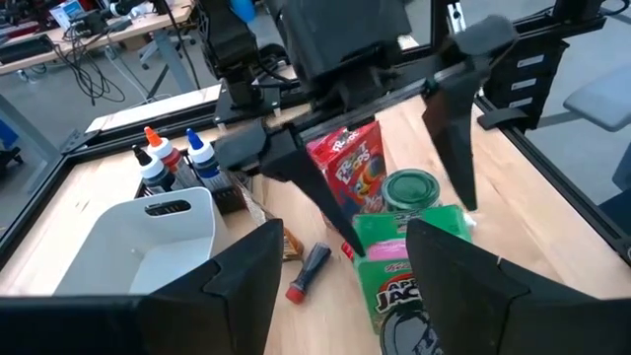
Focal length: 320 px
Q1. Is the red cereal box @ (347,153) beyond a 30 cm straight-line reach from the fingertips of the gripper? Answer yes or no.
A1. no

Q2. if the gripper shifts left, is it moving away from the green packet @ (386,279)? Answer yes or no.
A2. yes

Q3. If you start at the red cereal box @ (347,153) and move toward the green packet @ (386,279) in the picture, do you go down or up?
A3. down

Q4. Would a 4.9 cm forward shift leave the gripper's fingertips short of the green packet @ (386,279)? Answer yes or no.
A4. yes

